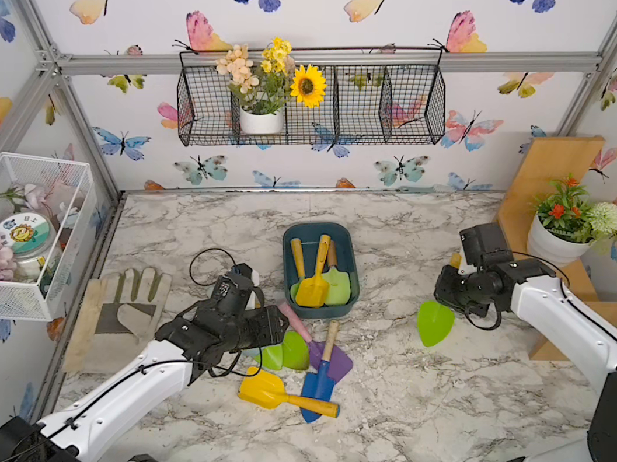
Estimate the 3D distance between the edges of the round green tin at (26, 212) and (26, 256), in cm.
7.5
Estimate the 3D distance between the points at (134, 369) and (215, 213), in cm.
70.8
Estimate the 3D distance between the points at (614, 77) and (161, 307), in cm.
111.4
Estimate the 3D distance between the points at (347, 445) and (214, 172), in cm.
77.9
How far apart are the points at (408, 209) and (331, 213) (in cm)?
21.1
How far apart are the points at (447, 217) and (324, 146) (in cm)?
37.9
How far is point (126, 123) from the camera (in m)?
1.10
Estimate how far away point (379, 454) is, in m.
0.81
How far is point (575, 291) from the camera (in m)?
0.94
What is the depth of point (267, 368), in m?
0.91
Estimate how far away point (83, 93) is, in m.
1.03
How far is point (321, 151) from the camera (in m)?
1.18
